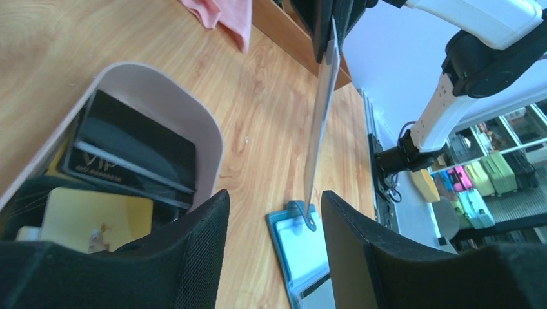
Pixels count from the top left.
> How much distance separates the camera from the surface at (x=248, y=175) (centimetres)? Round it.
31 centimeters
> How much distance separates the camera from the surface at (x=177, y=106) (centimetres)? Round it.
23 centimeters
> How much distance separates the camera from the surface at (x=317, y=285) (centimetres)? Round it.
31 centimeters
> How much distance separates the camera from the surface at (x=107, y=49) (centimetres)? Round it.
23 centimeters
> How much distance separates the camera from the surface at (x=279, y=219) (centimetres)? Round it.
32 centimeters
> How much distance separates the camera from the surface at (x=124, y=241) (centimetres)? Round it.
16 centimeters
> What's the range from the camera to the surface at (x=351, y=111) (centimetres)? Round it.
73 centimeters
